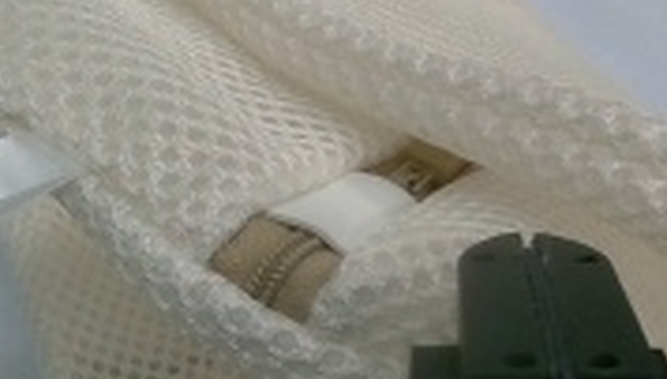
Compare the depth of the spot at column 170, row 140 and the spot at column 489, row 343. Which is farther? the spot at column 170, row 140
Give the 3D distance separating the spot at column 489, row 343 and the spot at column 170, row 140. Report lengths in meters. roughly 0.072 m
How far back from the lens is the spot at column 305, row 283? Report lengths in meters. roughly 0.131 m
